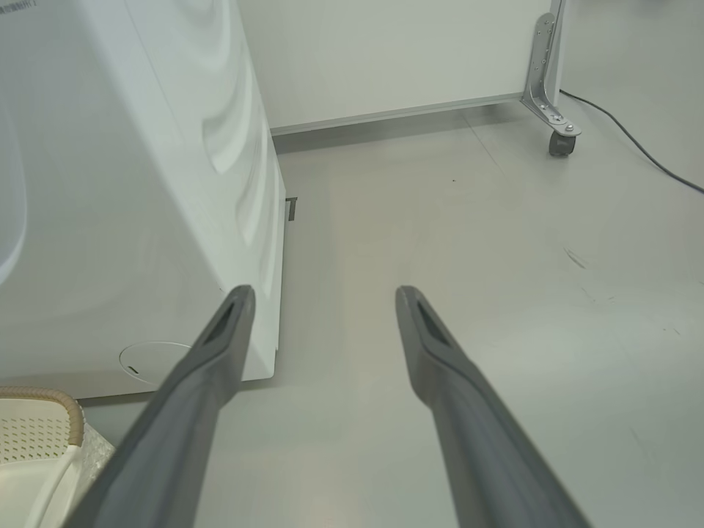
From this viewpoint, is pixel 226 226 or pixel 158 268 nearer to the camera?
pixel 158 268

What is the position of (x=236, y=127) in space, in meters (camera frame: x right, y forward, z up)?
(-0.127, 0.386, 0.150)

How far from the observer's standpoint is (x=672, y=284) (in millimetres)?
521

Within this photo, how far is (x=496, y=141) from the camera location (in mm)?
813

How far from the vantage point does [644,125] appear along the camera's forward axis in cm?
81.0

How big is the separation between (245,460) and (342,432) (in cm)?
10.8

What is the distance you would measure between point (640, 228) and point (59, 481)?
2.572ft

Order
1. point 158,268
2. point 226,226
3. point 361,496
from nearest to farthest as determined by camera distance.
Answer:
point 158,268, point 226,226, point 361,496

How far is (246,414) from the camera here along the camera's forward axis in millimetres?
413

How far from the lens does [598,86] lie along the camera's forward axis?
95.4 cm

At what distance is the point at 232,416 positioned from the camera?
1.352 ft

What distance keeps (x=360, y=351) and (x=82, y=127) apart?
380 millimetres

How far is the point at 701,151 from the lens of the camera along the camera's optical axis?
73.0 cm

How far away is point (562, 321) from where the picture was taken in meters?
0.493

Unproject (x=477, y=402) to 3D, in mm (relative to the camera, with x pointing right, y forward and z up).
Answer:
(23, 70, -26)

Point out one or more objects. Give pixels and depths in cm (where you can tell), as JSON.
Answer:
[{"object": "caster", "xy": [562, 144], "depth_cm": 73.3}, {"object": "washing machine", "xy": [119, 183], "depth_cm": 21.0}, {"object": "black cable", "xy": [685, 182]}]

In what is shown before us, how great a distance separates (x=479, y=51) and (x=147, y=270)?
75.3cm

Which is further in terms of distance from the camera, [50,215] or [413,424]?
[413,424]
